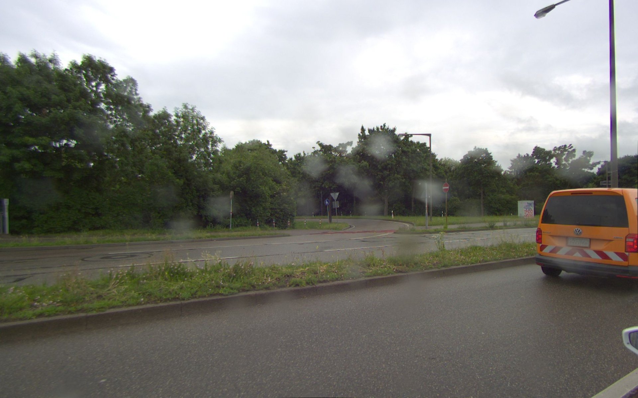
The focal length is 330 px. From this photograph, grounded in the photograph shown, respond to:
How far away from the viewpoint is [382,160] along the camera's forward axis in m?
48.1

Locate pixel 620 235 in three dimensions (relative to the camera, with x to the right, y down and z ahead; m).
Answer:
(4.68, 0.51, 5.11)

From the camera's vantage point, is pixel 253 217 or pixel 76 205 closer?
pixel 76 205

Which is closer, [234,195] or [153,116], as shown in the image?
[153,116]

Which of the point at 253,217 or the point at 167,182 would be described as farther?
the point at 253,217

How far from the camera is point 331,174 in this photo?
41.1 m

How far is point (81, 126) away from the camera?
52.3ft

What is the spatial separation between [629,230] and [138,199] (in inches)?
856

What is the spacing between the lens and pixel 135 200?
19.7 m

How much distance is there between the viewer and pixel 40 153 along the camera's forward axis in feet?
53.0

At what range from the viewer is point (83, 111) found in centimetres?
1700

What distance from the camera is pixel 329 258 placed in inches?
268

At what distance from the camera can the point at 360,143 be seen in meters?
49.2

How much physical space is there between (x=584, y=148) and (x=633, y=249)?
2370 inches

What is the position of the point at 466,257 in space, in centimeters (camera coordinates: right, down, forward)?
(330, 123, 744)

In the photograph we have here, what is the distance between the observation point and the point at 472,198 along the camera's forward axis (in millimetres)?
59300

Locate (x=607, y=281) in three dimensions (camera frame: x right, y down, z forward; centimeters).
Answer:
(432, 117, 494)

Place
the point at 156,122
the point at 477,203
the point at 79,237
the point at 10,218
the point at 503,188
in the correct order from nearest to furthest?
the point at 79,237
the point at 10,218
the point at 156,122
the point at 477,203
the point at 503,188

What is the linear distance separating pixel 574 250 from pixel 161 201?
68.7 ft

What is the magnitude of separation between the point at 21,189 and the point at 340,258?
18258 millimetres

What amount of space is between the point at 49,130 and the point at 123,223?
7.52 m

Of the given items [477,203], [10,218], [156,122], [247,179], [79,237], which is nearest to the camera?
[79,237]

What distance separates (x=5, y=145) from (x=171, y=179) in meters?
7.48
